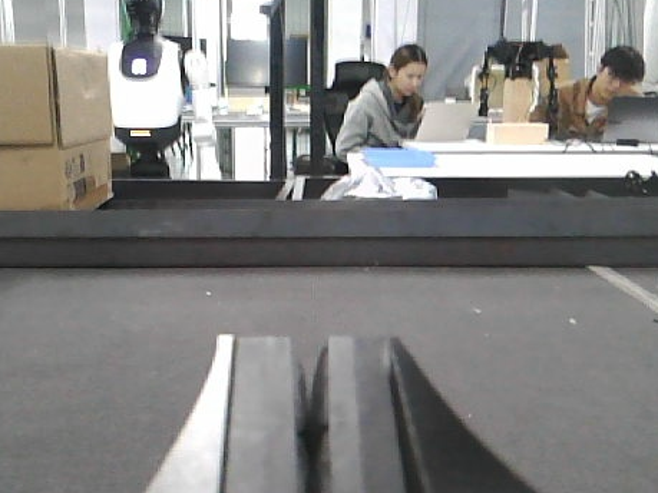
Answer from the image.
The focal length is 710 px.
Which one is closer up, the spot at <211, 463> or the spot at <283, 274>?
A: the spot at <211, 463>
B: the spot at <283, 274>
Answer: A
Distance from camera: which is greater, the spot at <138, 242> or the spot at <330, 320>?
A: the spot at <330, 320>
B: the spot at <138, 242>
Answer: B
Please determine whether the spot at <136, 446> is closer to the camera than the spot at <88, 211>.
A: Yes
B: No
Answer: A
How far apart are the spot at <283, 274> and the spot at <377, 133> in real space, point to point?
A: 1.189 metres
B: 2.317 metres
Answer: B
